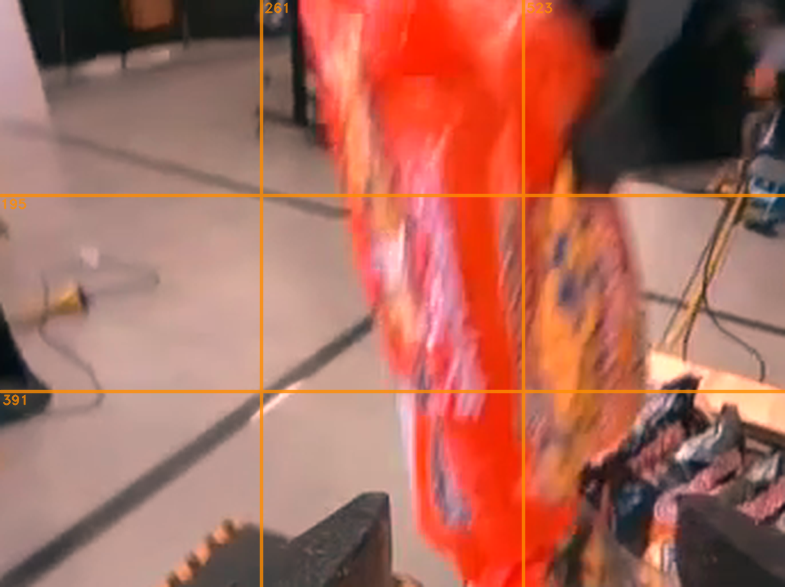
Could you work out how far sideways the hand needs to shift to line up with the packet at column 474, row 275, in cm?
left 0.9 cm
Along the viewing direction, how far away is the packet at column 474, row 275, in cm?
roughly 14.6 cm
